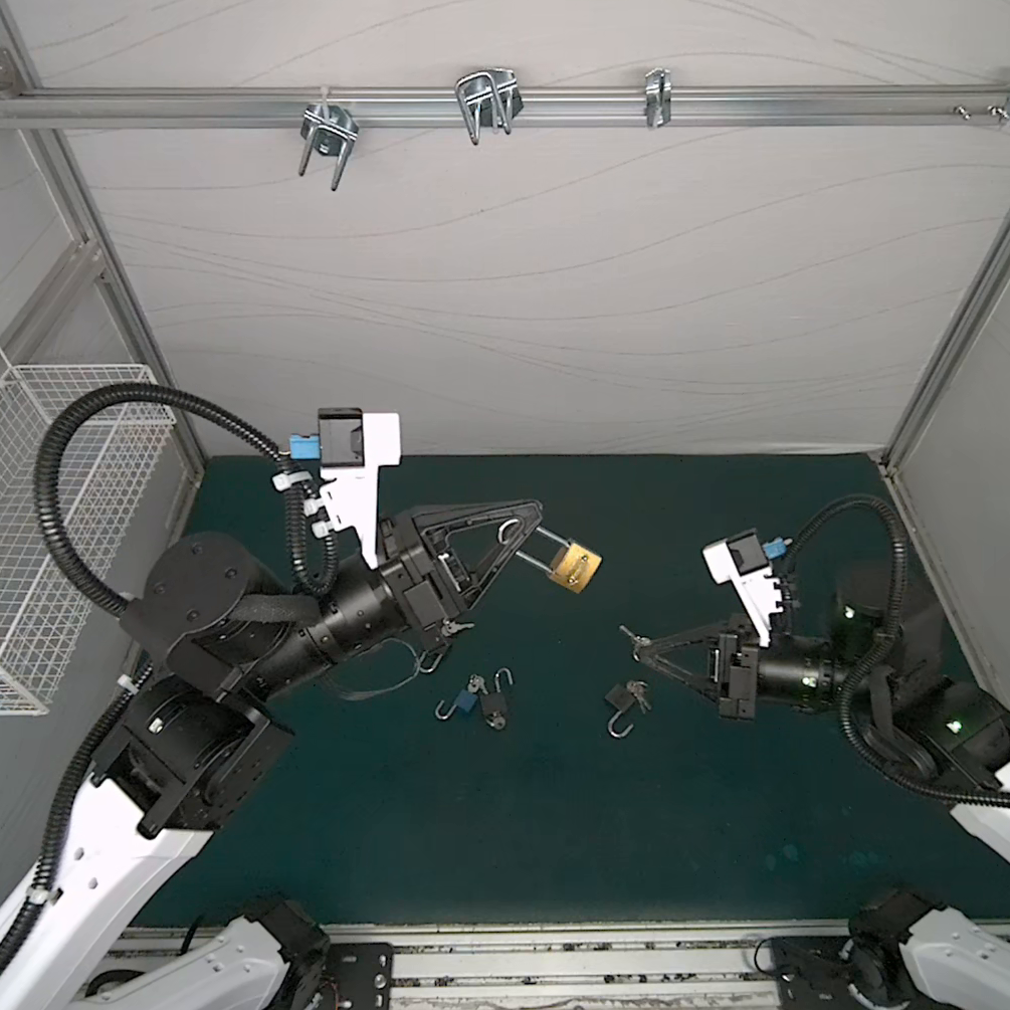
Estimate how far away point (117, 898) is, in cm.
39.4
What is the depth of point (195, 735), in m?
0.411
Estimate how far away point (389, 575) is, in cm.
40.8
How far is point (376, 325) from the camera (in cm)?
108.0
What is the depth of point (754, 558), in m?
0.599
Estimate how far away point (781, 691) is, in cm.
59.4
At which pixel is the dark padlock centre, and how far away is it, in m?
(495, 716), 0.942 m
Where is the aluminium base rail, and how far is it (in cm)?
(640, 979), 77.0 cm
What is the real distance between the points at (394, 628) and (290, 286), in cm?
74.9
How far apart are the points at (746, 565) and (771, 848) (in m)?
0.430
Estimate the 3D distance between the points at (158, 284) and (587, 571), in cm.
84.7
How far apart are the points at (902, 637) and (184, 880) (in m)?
0.486
